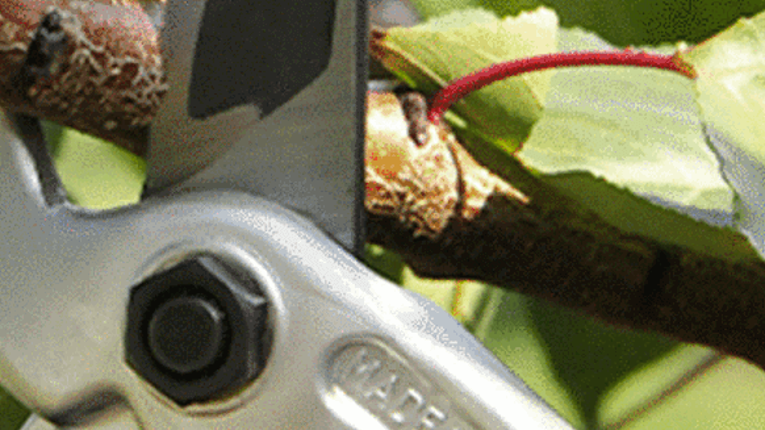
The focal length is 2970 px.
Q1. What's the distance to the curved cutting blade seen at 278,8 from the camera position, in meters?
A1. Estimated at 0.312 m.

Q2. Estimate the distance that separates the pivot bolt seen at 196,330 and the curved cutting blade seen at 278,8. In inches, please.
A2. It's about 1.4 in.

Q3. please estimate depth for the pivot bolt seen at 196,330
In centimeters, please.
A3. That's 30.7 cm.

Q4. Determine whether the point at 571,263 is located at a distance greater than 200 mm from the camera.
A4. yes

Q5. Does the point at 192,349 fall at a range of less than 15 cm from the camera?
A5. no

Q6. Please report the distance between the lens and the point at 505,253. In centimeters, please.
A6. That's 34.5 cm.

